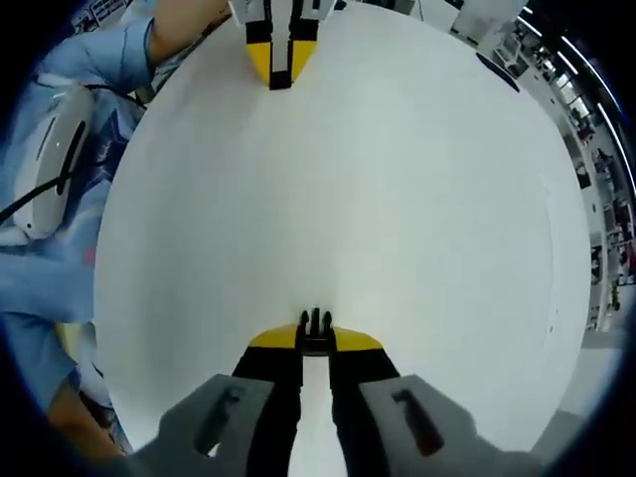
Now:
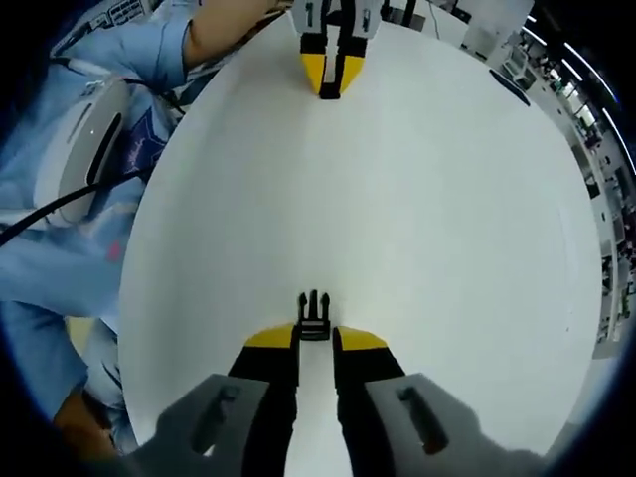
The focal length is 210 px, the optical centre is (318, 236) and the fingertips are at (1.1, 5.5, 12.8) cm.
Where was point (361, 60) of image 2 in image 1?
[312, 43]
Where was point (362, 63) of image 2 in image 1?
[314, 46]
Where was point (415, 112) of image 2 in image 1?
[381, 95]
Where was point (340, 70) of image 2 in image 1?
[290, 56]
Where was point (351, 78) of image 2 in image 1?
[302, 63]
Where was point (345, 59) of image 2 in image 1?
[293, 44]
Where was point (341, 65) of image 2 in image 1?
[291, 51]
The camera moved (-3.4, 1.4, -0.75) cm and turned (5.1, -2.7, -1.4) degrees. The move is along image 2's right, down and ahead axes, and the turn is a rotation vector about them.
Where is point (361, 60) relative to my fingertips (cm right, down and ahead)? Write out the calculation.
Match in image 1: (312, 43)
Lens distortion: too large to triangulate
Depth by eye ≈ 13.9 cm
Right of the camera ≈ 4.0 cm
Down from the camera ≈ -16.4 cm
From the fingertips = (right, down, depth) − fingertips = (4.0, -16.4, 13.9) − (1.1, 5.5, 12.8) = (2.9, -21.9, 1.1) cm
If I closed now, would that point be between the fingertips? no
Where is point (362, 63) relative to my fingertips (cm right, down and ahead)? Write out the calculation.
Match in image 1: (314, 46)
Lens distortion: too large to triangulate
Depth by eye ≈ 14.3 cm
Right of the camera ≈ 4.1 cm
Down from the camera ≈ -16.3 cm
From the fingertips = (right, down, depth) − fingertips = (4.1, -16.3, 14.3) − (1.1, 5.5, 12.8) = (3.0, -21.8, 1.5) cm
If I closed now, would that point be between the fingertips? no
